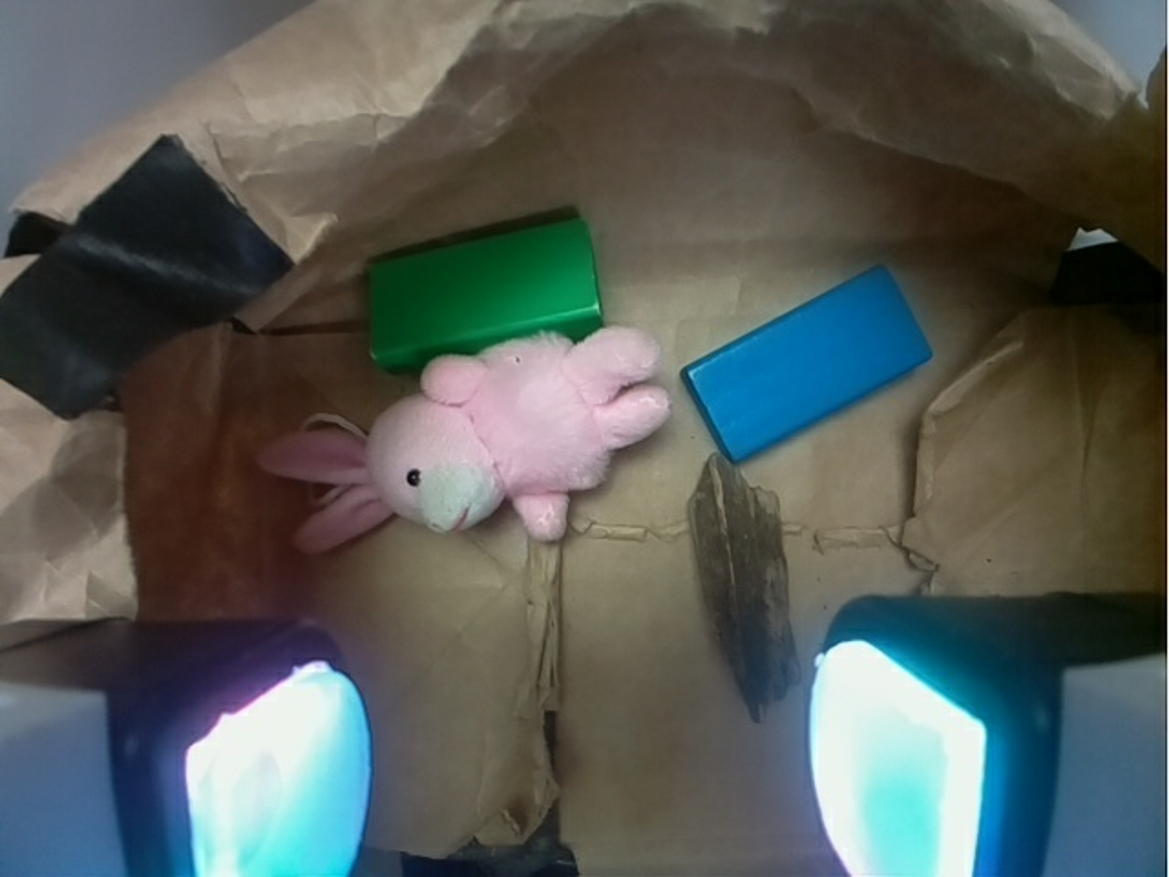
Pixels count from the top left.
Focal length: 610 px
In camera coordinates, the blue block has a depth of 16.0cm.
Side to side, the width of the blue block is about 2.9cm.
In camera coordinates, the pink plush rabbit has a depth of 14.8cm.
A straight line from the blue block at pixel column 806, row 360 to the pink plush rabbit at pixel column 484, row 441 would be 8.8cm long.
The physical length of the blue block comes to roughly 6.3cm.
